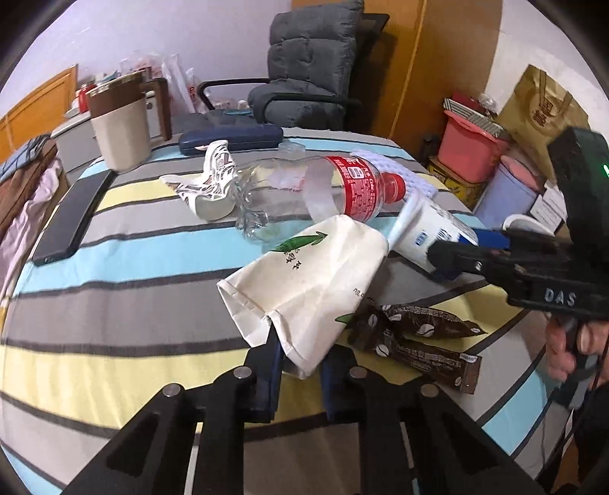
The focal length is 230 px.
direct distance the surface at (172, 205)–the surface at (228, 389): 19 cm
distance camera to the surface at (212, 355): 12 cm
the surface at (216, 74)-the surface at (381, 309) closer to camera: The surface at (381, 309)
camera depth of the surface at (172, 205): 19 cm
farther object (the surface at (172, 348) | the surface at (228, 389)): The surface at (172, 348)
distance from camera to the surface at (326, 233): 13 cm
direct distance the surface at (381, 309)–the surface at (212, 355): 10 cm
